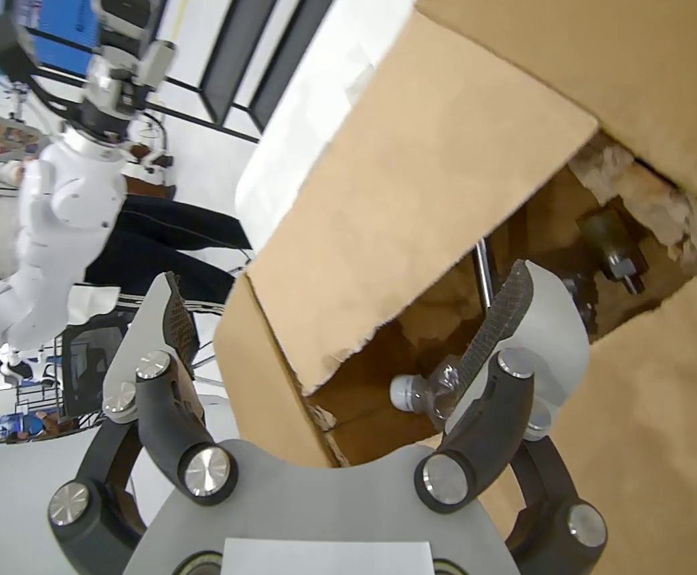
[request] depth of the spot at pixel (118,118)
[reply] 0.324 m.
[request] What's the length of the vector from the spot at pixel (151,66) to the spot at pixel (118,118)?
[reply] 0.089 m.
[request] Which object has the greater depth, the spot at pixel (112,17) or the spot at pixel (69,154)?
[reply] The spot at pixel (69,154).
